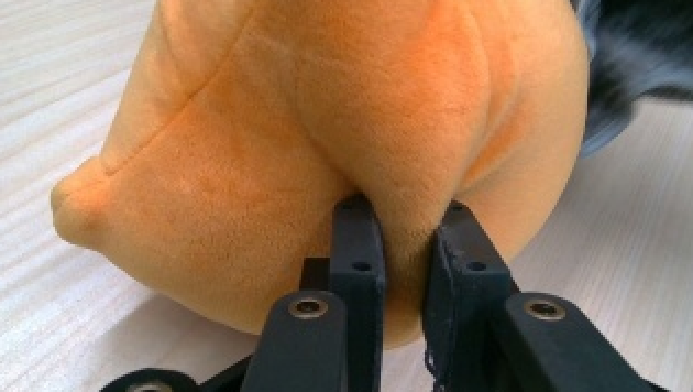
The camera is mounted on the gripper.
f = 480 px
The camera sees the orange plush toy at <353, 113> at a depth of 8.6 centimeters.
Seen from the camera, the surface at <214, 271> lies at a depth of 10.2 centimeters.
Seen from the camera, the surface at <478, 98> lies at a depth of 8.6 centimeters.
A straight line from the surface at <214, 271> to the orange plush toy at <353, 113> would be 4.6 centimeters long.
